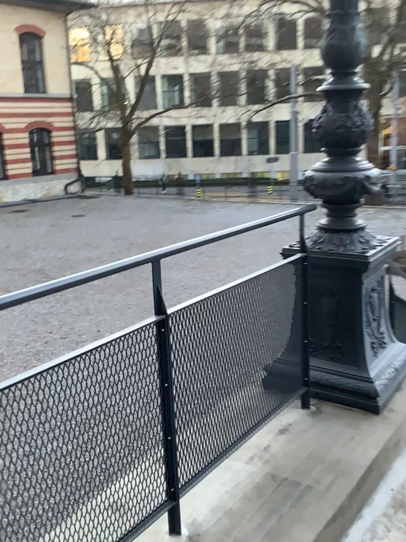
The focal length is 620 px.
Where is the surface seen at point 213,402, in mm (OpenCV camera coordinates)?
(41, 504, 2403)

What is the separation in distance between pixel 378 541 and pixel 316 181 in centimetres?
160

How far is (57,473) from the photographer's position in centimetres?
174

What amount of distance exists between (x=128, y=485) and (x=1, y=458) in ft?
1.89

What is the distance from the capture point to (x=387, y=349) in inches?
133

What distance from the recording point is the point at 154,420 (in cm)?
210

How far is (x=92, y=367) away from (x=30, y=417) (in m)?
0.25

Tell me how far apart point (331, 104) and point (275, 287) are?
0.94m

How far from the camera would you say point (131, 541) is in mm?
2160

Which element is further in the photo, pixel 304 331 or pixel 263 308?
pixel 304 331

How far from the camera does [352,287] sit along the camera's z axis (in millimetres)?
3098

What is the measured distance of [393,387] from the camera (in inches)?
125

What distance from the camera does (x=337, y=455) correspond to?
8.73 ft

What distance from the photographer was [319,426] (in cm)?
291

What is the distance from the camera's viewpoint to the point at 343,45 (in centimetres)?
292

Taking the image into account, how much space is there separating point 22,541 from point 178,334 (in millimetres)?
806

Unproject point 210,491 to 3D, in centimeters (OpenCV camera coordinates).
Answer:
(3, 85, 245)

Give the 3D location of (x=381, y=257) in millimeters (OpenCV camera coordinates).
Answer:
(965, -70, 3350)

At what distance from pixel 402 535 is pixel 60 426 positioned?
1444 millimetres
